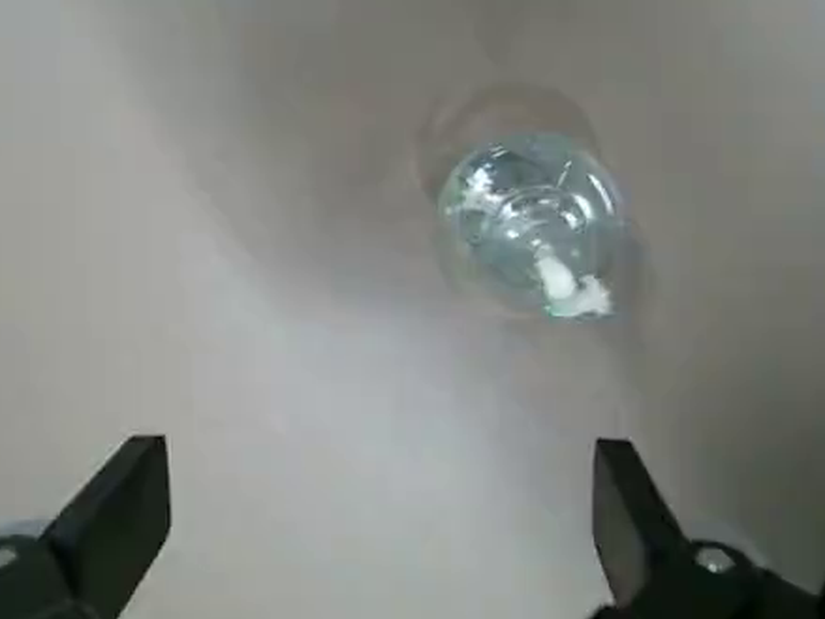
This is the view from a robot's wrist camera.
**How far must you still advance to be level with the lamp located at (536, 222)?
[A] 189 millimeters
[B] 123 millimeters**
A

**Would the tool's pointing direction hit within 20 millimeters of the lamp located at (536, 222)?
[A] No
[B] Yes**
A

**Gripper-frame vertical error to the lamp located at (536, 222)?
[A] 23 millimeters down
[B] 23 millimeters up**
B

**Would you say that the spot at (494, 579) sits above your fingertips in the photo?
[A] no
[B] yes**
A

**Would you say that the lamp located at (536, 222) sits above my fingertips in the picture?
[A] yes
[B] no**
A

